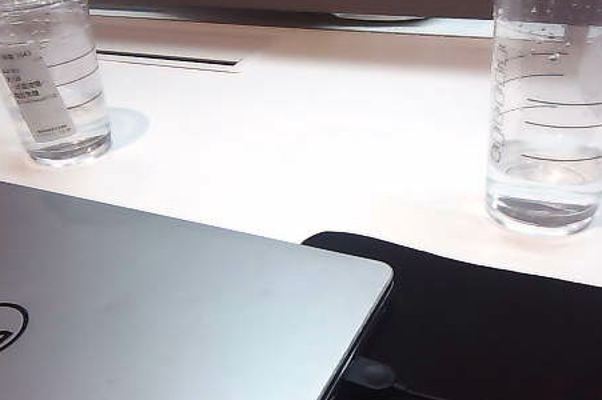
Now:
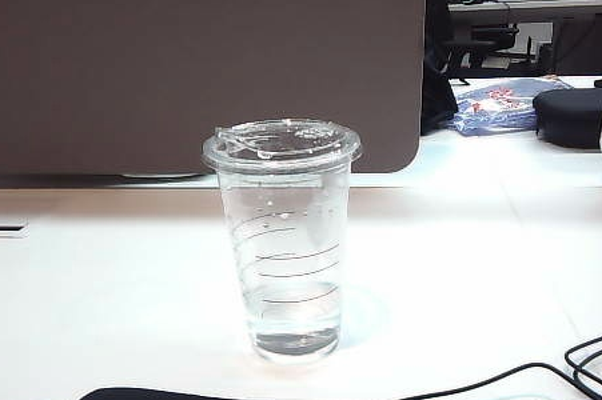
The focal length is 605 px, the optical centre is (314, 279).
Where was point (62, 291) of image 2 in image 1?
[278, 130]
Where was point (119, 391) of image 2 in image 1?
[348, 236]
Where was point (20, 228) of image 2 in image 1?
[235, 63]
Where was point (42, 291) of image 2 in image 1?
[258, 128]
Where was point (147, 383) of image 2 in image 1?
[375, 233]
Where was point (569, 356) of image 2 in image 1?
out of view
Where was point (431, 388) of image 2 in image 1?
out of view
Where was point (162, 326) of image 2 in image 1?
[383, 176]
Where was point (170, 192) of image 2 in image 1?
[383, 37]
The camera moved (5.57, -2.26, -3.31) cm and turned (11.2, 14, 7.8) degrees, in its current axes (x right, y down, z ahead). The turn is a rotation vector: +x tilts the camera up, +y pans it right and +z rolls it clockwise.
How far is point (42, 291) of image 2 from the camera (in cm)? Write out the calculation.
Same point in image 1: (258, 128)
Lens distortion: small
With the camera's turn undone = (258, 128) rotated by (-11.2, -14, -7.8) degrees = (93, 264)
Disparity in x = 93 - 42 = 51 px
Pixels from centre = 93 - 314 = -221 px
Depth = (focal length * move right - pixels from centre * move ahead) / disparity = (605 * 5.57 - (-221) * (-3.31)) / 51 = (3369.85 - 731.51) / 51 = 2638.34 / 51 = 51.7 cm
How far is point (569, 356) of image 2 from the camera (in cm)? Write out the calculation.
Same point in image 1: out of view, so can't triangulate
Depth by eye ≈ 40.8 cm
